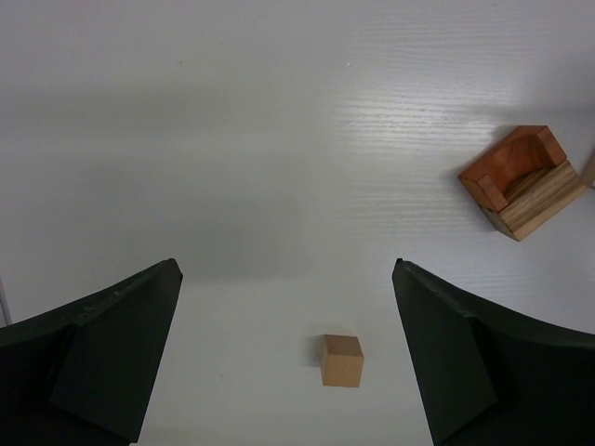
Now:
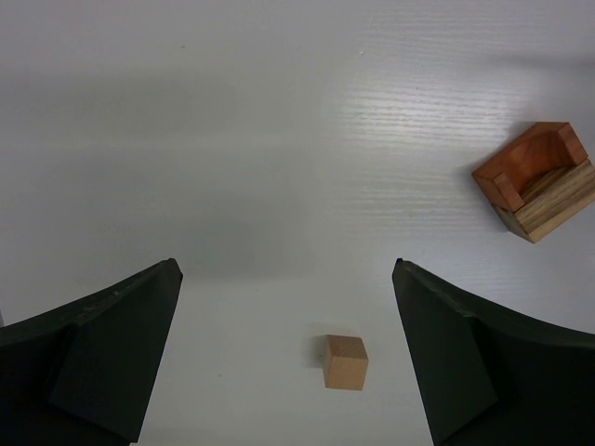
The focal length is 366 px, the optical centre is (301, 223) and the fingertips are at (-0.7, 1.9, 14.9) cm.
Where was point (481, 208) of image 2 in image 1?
[468, 209]
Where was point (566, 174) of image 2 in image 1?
[547, 174]
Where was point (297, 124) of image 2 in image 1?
[290, 133]
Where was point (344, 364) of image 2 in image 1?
[340, 362]
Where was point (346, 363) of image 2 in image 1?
[342, 360]
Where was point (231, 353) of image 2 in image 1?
[231, 353]
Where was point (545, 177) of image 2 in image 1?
[527, 177]
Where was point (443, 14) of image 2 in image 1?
[426, 26]
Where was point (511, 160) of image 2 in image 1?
[495, 162]
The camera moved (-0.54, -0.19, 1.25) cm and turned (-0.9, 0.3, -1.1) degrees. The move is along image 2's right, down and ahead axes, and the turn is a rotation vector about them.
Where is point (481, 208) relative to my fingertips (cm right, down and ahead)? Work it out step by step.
Same point in image 1: (468, 209)
Lens distortion: small
Without the rotation = (468, 209) rotated by (0.9, -0.3, 1.1) degrees = (466, 206)
Shift in x = 466 - 481 = -15 px
Pixels from centre = 466 - 301 = 165 px
Depth = (focal length * move right - pixels from centre * move ahead) / shift = (366 * (-0.54) - 165 * 1.25) / (-15) = (-197.64 - 206.25) / (-15) = -403.89 / (-15) = 26.9 cm
Right of the camera ≈ 13.4 cm
Down from the camera ≈ -1.1 cm
From the fingertips = (right, down, depth) - fingertips = (13.4, -1.1, 26.9) - (-0.7, 1.9, 14.9) = (14.1, -3.0, 12.0) cm
Would closing now pinch that exact spot? no
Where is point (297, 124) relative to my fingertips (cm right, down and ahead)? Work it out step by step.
Same point in image 1: (290, 133)
Lens distortion: small
Without the rotation = (290, 133) rotated by (0.9, -0.3, 1.1) degrees = (290, 127)
Shift in x = 290 - 297 = -7 px, too small to triangulate
Estimated depth ≈ 25.2 cm
Right of the camera = (x - centre x) * depth / focal length = (297 - 301) * 25.2 / 366 = -0.3 cm
Down from the camera = (y - centre y) * depth / focal length = (124 - 223) * 25.2 / 366 = -6.8 cm
From the fingertips = (right, down, depth) - fingertips = (-0.3, -6.8, 25.2) - (-0.7, 1.9, 14.9) = (0.4, -8.7, 10.3) cm
Would closing now pinch that exact spot? no
